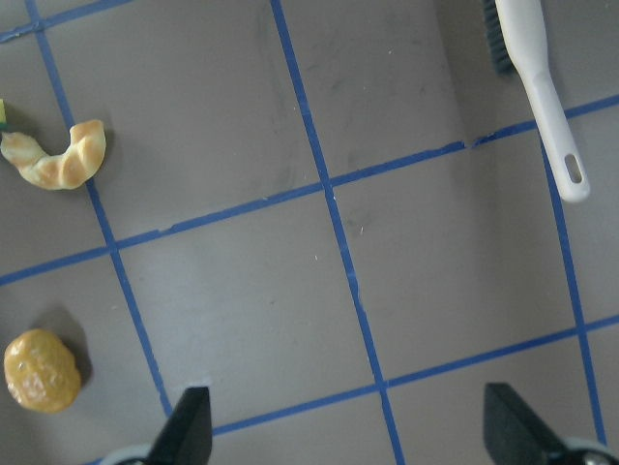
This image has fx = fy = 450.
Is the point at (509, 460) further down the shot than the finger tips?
yes
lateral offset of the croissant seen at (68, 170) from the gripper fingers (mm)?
260 millimeters left
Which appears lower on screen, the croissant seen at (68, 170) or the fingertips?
the fingertips
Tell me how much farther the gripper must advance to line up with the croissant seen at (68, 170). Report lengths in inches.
11.8 inches
